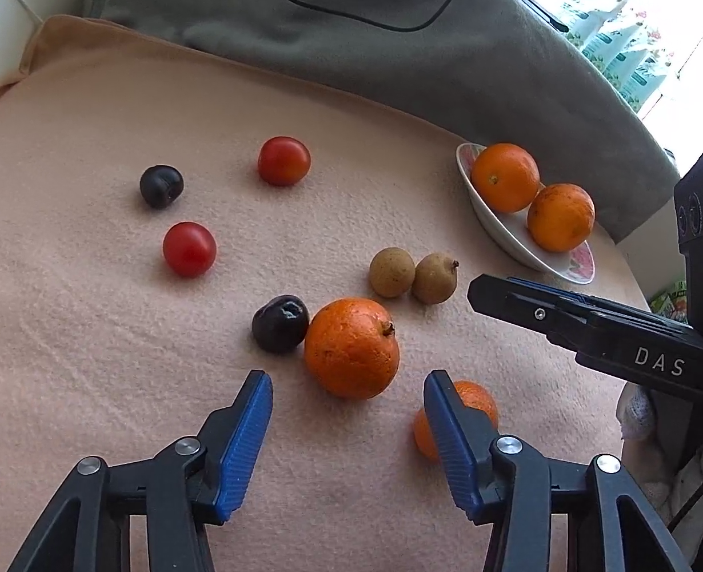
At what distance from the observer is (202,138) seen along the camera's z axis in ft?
0.671

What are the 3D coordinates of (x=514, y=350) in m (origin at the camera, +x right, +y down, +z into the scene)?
(0.105, 0.041, 0.206)

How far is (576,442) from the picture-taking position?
0.589ft

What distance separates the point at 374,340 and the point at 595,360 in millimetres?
82

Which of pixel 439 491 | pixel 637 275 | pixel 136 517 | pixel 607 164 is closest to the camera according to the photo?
pixel 136 517

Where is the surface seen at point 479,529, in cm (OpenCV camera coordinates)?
(5.8, 11.0, 12.3)

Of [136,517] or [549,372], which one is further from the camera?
[549,372]

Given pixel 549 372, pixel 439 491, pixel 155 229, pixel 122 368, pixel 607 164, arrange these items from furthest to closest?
pixel 607 164 > pixel 549 372 > pixel 155 229 > pixel 439 491 > pixel 122 368

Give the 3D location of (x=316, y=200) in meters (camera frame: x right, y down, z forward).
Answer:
(-0.022, -0.053, 0.214)

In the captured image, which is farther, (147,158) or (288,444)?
(147,158)

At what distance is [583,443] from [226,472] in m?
0.225

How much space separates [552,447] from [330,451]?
14.1 centimetres

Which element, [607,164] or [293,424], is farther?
[607,164]

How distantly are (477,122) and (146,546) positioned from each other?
0.420m

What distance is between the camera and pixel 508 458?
68 millimetres

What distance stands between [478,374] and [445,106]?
0.269 meters

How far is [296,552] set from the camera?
96 millimetres

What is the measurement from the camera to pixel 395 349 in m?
0.132

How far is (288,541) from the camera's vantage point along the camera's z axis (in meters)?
0.098

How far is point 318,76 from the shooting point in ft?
0.928

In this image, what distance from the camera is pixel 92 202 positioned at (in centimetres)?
14.3

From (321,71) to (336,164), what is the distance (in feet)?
0.366

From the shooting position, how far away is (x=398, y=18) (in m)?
0.245
